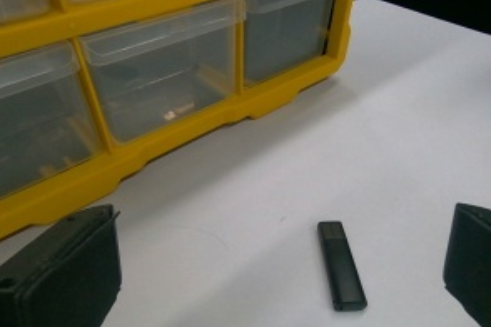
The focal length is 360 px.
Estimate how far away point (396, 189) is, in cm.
27.1
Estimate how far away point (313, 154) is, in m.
0.296
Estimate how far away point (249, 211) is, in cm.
25.3
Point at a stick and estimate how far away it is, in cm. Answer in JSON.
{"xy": [341, 266], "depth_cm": 21.4}
